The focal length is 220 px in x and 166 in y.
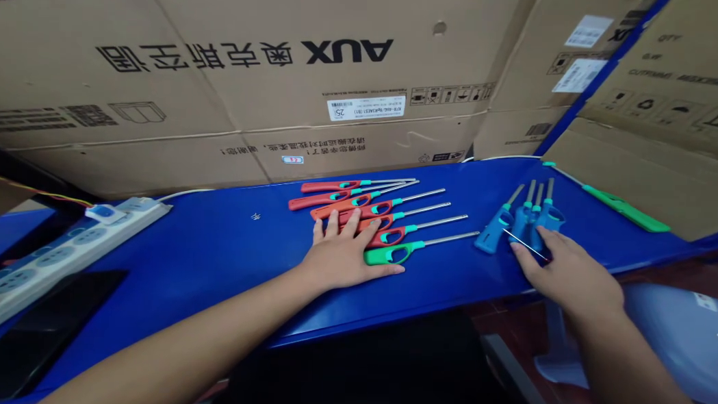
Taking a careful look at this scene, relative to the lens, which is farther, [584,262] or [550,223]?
[550,223]

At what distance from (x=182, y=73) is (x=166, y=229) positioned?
13.56 inches

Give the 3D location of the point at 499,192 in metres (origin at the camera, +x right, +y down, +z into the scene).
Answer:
(0.312, -0.028, 0.463)

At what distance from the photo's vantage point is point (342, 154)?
493mm

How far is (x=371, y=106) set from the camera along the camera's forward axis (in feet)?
1.281

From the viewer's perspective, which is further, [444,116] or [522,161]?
[522,161]

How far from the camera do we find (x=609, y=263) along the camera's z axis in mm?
427

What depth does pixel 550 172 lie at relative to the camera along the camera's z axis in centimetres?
51.8

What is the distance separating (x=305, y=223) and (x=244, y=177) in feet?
0.716

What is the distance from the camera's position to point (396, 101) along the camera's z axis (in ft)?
1.267

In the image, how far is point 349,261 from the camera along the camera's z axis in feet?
1.017

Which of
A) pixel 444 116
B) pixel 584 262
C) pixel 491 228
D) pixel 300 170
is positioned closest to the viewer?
pixel 584 262

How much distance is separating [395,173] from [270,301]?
421 mm

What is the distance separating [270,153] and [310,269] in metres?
0.326

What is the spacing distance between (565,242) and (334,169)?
0.468 m

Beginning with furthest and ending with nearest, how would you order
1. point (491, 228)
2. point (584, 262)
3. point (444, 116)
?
point (444, 116) > point (491, 228) > point (584, 262)

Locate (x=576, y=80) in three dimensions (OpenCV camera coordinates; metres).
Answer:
(0.452, -0.336, 0.405)

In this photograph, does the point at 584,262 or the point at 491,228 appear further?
the point at 491,228

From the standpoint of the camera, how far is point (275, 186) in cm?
55.0

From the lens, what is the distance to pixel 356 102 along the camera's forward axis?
1.246ft

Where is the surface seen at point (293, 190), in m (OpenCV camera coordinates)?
(-0.153, -0.038, 0.530)

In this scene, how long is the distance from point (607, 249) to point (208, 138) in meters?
0.836

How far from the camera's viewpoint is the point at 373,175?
0.552 meters
